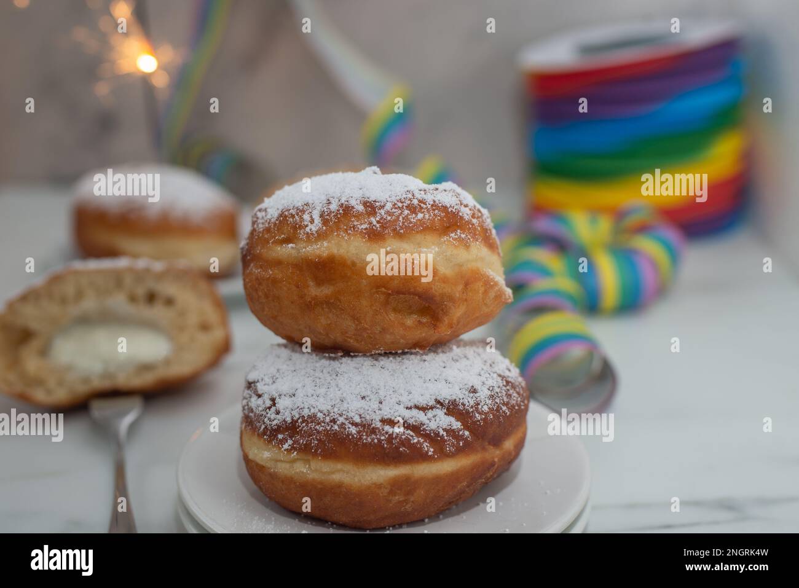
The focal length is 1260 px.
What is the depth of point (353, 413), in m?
0.358
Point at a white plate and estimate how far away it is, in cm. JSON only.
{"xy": [513, 491], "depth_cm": 37.2}
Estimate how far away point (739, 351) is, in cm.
54.1
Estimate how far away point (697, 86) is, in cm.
69.0
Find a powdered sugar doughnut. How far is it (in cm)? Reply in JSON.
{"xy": [380, 429], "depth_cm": 35.6}
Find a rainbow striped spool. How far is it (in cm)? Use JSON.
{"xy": [639, 120], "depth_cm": 69.7}
